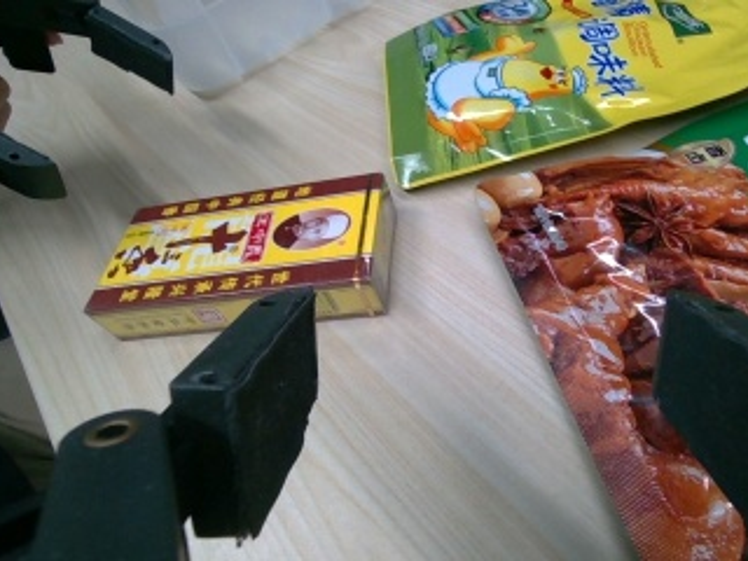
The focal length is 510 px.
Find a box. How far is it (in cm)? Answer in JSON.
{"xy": [211, 251], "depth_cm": 20.5}
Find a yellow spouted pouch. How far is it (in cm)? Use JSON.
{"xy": [522, 75], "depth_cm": 24.4}
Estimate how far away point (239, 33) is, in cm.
31.6
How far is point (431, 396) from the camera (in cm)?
17.4
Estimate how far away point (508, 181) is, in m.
0.219
